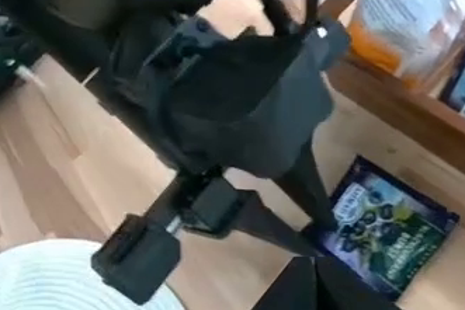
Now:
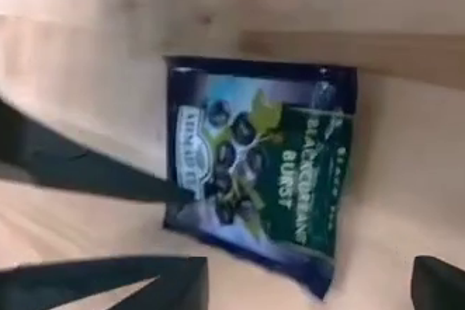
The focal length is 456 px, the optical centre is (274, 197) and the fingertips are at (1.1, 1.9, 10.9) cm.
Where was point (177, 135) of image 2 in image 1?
[344, 194]
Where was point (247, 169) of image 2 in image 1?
[378, 230]
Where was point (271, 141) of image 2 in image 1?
[399, 224]
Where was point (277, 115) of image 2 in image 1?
[408, 215]
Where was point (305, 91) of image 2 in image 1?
[428, 213]
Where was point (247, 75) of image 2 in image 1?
[400, 188]
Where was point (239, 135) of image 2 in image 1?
[382, 213]
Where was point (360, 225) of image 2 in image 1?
[417, 285]
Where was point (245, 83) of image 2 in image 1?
[397, 191]
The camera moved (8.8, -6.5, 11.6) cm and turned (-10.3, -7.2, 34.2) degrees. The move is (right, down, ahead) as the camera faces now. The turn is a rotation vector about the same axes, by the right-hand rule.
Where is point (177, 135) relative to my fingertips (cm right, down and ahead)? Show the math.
Match in image 1: (344, 194)
Lens distortion: small
With the camera's turn undone = (344, 194) rotated by (10.3, 7.2, -34.2) degrees = (364, 56)
Parallax in x = 364 - 177 = 187 px
Pixels from centre = 364 - 274 = 90 px
Depth = (focal length × move right - pixels from centre × move ahead) / parallax = (456 × 8.8 - 90 × 11.6) / 187 = (4012.8 - 1044) / 187 = 2968.8 / 187 = 15.9 cm
Right of the camera = (x - centre x) × depth / focal length = (177 - 274) × 15.9 / 456 = -3.4 cm
Down from the camera = (y - centre y) × depth / focal length = (135 - 197) × 15.9 / 456 = -2.2 cm
From the fingertips = (right, down, depth) - fingertips = (-3.4, -2.2, 15.9) - (1.1, 1.9, 10.9) = (-4.5, -4.1, 5.0) cm
Would closing now pinch that exact spot? no
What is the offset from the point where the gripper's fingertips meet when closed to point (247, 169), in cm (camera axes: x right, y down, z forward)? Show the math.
Match in image 1: (378, 230)
Lens distortion: small
With the camera's turn undone = (378, 230) rotated by (10.3, 7.2, -34.2) degrees = (415, 67)
Parallax in x = 415 - 247 = 168 px
Pixels from centre = 415 - 274 = 141 px
Depth = (focal length × move right - pixels from centre × move ahead) / parallax = (456 × 8.8 - 141 × 11.6) / 168 = (4012.8 - 1635.6) / 168 = 2377.2 / 168 = 14.1 cm
Right of the camera = (x - centre x) × depth / focal length = (247 - 274) × 14.1 / 456 = -0.8 cm
Down from the camera = (y - centre y) × depth / focal length = (169 - 197) × 14.1 / 456 = -0.9 cm
From the fingertips = (right, down, depth) - fingertips = (-0.8, -0.9, 14.1) - (1.1, 1.9, 10.9) = (-1.9, -2.8, 3.2) cm
Would closing now pinch that exact spot? no
